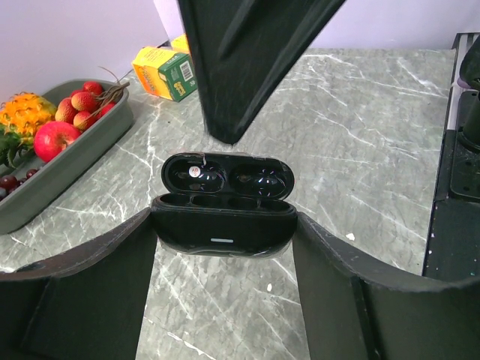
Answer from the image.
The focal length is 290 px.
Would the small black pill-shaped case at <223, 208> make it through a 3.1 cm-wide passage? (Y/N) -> N
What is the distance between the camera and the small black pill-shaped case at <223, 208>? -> 0.129 m
